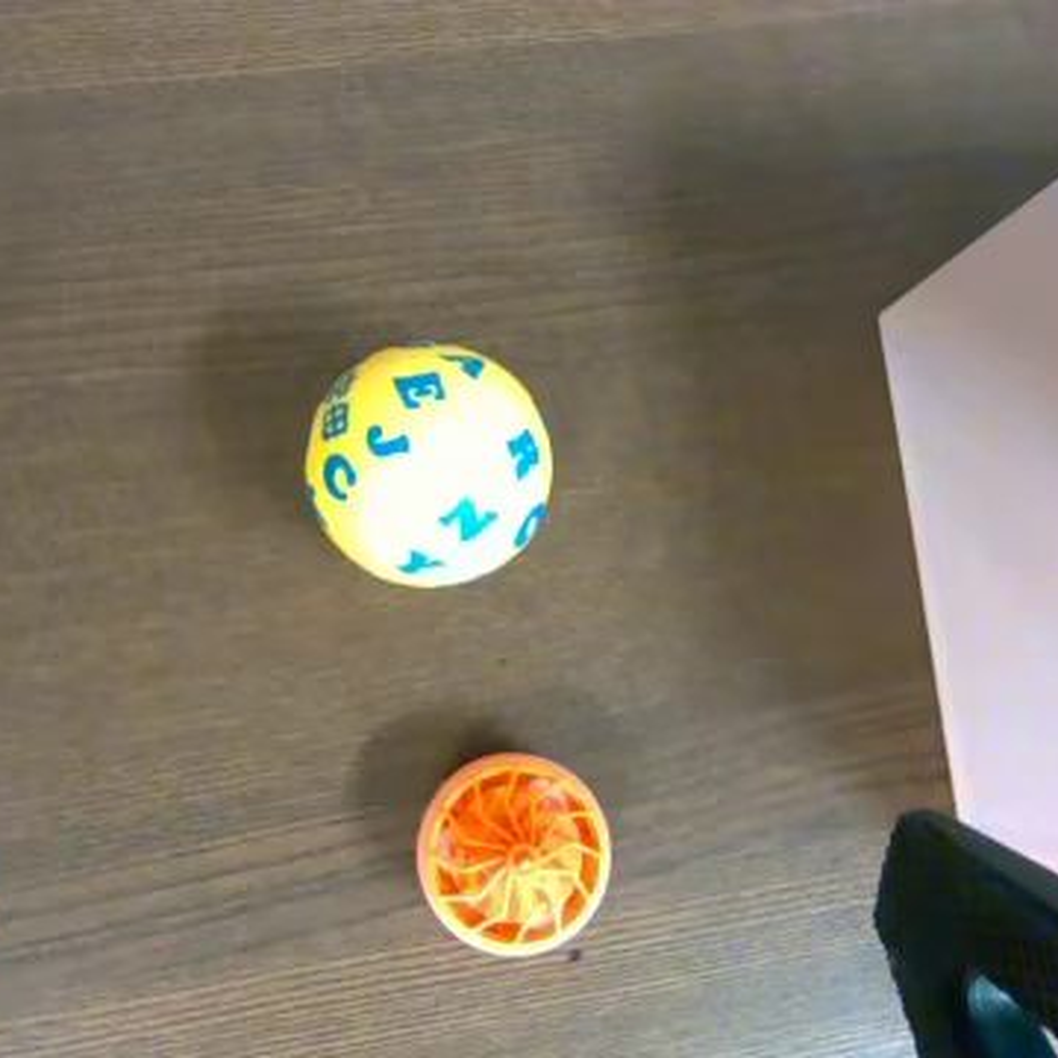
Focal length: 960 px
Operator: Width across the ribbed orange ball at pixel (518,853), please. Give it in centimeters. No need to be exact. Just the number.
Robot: 5
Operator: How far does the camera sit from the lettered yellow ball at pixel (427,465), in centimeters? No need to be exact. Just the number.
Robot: 23
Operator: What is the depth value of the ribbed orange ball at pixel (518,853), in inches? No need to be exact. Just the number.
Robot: 10
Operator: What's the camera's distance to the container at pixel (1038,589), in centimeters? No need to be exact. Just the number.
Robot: 25
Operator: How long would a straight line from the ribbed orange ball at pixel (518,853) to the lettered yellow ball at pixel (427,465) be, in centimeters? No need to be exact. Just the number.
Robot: 10
